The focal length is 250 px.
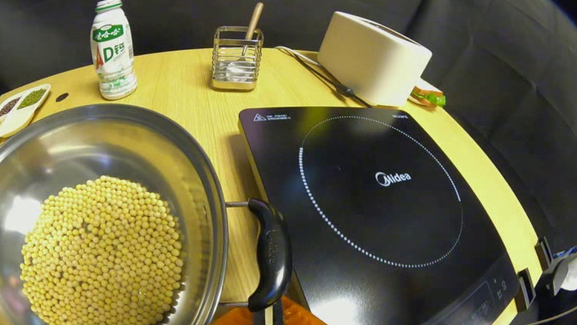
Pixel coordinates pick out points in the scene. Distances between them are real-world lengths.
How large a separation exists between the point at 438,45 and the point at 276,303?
1.062m

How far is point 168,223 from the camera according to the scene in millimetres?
186

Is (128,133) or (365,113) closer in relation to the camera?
(128,133)

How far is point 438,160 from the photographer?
0.896 feet

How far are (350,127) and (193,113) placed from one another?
21.2 cm

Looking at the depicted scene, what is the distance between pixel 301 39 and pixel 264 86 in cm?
33.9

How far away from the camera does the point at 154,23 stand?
435 millimetres

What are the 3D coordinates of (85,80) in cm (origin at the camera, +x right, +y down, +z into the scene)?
(-41.4, -21.7, 35.6)

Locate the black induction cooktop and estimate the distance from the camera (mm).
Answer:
(380, 199), 207 mm

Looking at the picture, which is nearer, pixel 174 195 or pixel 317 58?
pixel 174 195

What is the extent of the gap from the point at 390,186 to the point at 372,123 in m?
0.111

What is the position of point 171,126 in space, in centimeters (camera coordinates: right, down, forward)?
(-9.7, -3.6, 18.6)

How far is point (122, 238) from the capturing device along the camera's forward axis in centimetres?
16.5

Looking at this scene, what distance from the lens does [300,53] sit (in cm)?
58.9

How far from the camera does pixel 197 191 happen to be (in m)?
0.176

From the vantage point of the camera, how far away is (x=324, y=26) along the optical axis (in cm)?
60.4

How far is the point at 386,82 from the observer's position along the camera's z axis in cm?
37.9

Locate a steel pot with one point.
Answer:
[6, 161]

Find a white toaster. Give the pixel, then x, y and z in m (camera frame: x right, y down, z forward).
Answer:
[372,57], at (0.144, -0.204, 0.366)

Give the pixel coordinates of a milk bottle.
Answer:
(112, 57)

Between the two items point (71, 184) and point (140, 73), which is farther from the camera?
point (140, 73)

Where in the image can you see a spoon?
(255, 20)
